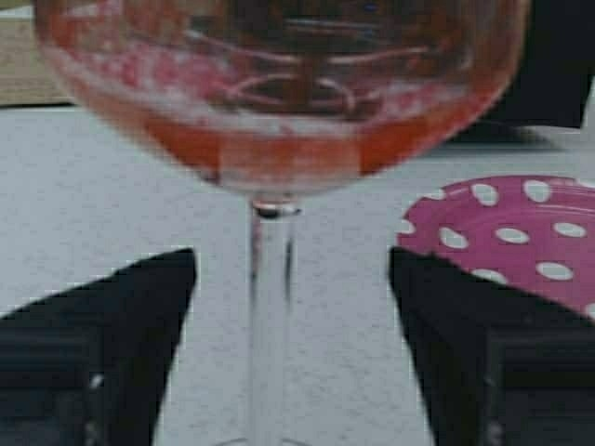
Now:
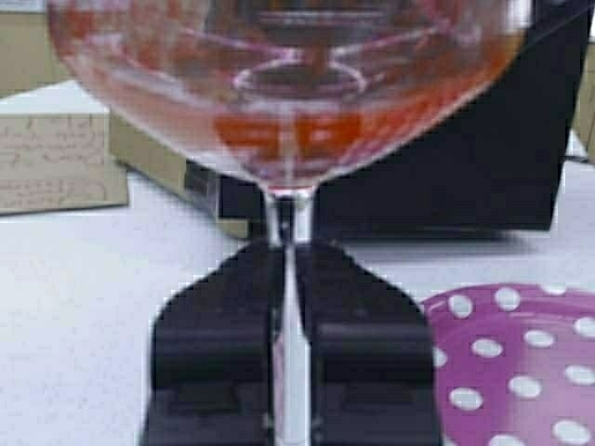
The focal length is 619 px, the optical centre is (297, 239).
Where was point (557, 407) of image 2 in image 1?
[593, 289]
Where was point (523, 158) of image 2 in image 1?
[557, 47]
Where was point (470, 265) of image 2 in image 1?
[495, 161]
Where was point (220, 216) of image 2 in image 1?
hidden
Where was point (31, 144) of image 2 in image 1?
[25, 47]
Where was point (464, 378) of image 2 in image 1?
[488, 261]
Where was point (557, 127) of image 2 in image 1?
out of view
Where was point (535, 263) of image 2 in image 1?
[566, 161]
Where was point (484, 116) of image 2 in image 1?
out of view
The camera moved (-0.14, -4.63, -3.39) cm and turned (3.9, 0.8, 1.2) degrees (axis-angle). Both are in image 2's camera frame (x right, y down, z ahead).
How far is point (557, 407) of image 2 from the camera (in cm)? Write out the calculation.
Match in image 1: (593, 289)
Lens distortion: small
Without the rotation = (593, 289) rotated by (-3.9, -0.8, -1.2) degrees = (586, 325)
Shift in y = 325 - 407 = -82 px
Pixels from centre = 325 - 239 = 86 px
Depth = (focal length * move down - pixels from centre * move ahead) / shift = (619 * (-4.63) - 86 * (-3.39)) / (-82) = (-2865.97 - (-291.54)) / (-82) = -2574.43 / (-82) = 31.4 cm
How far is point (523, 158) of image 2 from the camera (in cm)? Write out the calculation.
Match in image 1: (557, 47)
Lens distortion: small
Without the rotation = (557, 47) rotated by (-3.9, -0.8, -1.2) degrees = (539, 88)
Shift in y = 88 - 158 = -70 px
Pixels from centre = 88 - 239 = -151 px
Depth = (focal length * move down - pixels from centre * move ahead) / shift = (619 * (-4.63) - (-151) * (-3.39)) / (-70) = (-2865.97 - 511.89) / (-70) = -3377.86 / (-70) = 48.3 cm
